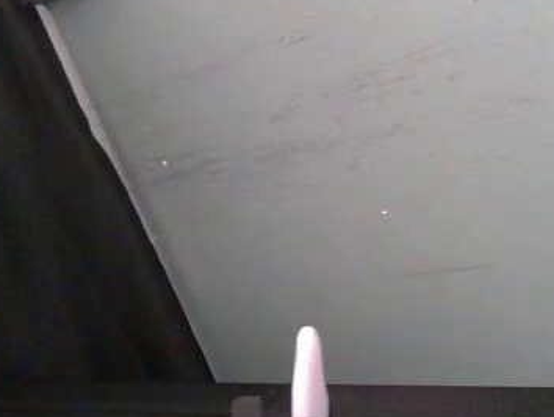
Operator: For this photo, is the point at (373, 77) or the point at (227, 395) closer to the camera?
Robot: The point at (227, 395).
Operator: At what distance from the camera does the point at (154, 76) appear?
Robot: 88.9 centimeters.
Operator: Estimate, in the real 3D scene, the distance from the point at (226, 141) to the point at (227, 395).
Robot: 40.4 centimeters.
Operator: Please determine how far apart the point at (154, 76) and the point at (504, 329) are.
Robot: 58.5 centimeters.
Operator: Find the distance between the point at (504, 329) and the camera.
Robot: 77.6 centimeters.
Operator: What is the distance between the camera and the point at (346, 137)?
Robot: 77.5 centimeters.
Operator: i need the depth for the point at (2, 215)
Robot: 92.1 centimeters.
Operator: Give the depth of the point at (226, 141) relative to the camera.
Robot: 87.1 centimeters.
